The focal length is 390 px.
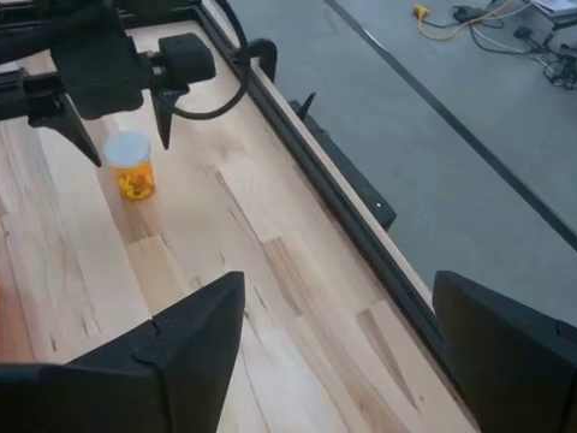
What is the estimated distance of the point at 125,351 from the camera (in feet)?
0.205

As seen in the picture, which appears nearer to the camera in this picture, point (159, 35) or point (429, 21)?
point (159, 35)

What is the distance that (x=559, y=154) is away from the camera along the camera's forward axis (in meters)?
1.987

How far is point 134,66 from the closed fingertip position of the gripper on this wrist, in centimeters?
25.0

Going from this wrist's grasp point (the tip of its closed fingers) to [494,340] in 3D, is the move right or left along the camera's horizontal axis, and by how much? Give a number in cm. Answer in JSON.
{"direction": "right", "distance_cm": 2.6}

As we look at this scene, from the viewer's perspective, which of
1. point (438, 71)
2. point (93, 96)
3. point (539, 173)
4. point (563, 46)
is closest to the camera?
point (93, 96)

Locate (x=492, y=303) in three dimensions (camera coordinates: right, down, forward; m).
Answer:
(0.043, 0.018, 0.080)

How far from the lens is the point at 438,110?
6.745 ft

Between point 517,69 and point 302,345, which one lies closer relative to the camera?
point 302,345

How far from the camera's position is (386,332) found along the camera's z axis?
0.392 metres

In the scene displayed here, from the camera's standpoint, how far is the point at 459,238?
1.592 metres

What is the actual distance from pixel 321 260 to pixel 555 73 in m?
2.698

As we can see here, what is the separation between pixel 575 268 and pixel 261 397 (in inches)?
68.73

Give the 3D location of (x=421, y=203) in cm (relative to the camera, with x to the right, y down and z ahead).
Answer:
(57.6, -5.5, 166.9)

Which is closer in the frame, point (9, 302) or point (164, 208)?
point (9, 302)

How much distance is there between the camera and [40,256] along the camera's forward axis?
15.35 inches

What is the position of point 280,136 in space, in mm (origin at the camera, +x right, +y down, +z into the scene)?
(-10, -107, 526)

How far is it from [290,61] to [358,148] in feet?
2.215

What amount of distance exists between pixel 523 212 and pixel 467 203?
0.275 m

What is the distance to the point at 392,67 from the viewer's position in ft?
7.275

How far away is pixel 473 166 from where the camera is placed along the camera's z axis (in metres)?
1.846

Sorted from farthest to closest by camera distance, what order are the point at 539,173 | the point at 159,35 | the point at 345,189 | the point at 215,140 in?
the point at 539,173
the point at 159,35
the point at 215,140
the point at 345,189

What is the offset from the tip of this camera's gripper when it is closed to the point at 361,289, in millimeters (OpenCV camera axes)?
(64, 59, 308)

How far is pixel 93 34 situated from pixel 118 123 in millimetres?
230

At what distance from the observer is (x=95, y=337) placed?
35.4 centimetres

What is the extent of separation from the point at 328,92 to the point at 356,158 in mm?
456

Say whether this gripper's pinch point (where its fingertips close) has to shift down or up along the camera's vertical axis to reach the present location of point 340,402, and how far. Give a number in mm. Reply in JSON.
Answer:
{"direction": "down", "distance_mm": 149}
